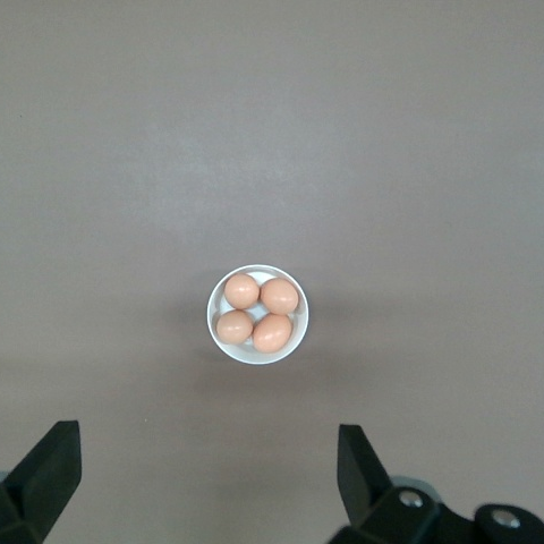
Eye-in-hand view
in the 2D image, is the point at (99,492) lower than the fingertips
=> yes
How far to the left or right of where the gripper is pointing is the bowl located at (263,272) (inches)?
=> 1.6 inches to the right
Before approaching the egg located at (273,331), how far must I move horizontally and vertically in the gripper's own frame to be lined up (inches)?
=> 2.0 inches to the right / 2.0 inches down
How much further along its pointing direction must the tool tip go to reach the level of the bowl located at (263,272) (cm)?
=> 38.5 centimetres
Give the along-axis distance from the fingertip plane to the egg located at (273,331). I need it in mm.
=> 354 millimetres
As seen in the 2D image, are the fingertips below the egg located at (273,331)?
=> yes
